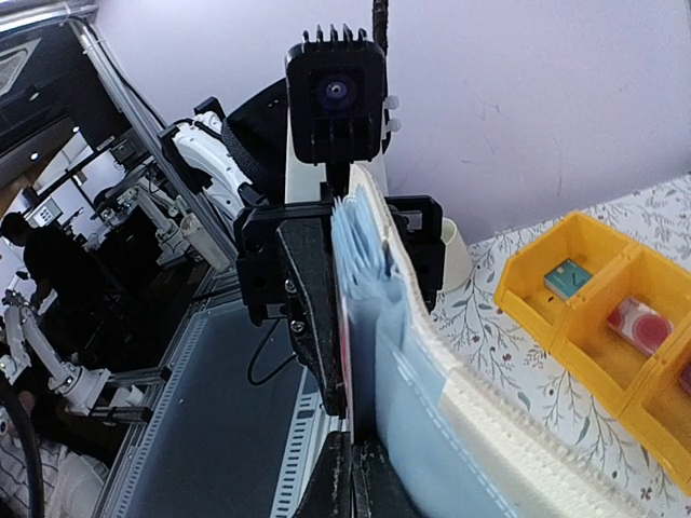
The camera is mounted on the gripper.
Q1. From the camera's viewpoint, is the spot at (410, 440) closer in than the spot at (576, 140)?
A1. yes

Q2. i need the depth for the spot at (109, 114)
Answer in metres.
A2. 0.69 metres

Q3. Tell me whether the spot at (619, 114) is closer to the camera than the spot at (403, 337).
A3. no

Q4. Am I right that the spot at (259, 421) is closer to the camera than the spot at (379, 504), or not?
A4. no

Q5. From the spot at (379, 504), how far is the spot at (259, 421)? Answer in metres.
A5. 0.55 metres

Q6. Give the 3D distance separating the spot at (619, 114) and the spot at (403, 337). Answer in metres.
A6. 0.69 metres

